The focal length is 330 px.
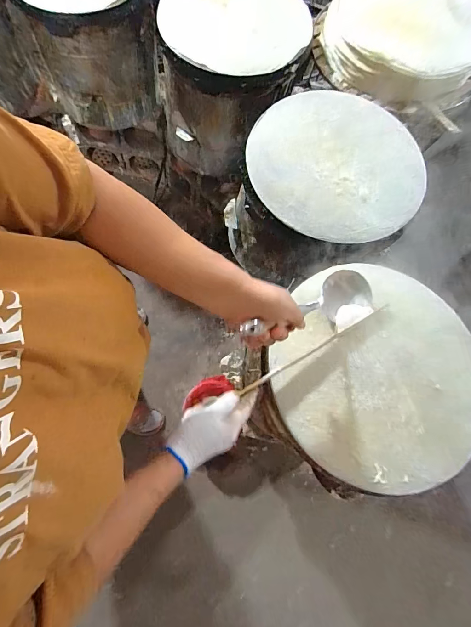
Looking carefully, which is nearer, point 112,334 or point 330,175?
point 112,334

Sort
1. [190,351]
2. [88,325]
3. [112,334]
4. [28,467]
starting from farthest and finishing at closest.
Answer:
[190,351], [112,334], [88,325], [28,467]

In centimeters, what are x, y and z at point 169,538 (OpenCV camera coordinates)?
(-23.1, 71.5, 115.2)

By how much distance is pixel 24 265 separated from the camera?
0.659ft

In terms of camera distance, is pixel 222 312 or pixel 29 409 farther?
pixel 222 312

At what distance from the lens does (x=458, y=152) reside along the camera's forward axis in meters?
1.254

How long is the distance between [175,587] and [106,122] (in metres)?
1.505

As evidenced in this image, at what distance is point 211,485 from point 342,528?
1.360ft

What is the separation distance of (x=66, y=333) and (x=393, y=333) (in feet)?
1.730

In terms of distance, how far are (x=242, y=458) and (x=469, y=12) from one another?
4.390ft

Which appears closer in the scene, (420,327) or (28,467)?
(28,467)

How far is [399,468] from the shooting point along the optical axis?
1.856 ft

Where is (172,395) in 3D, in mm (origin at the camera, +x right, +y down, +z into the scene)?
(-260, 300, 1293)

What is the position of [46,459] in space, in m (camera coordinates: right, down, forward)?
(-0.138, 0.102, 0.234)

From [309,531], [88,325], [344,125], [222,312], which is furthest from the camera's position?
[309,531]

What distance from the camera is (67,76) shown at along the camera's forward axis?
80.6 cm

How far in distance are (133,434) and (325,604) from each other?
756mm

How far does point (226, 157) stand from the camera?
90.7cm

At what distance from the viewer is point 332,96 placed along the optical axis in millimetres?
650

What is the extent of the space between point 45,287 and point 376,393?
530 mm

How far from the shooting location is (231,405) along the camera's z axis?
1.675ft

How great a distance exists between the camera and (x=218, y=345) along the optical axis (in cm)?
132.6

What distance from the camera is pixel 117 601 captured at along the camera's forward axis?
3.592 feet
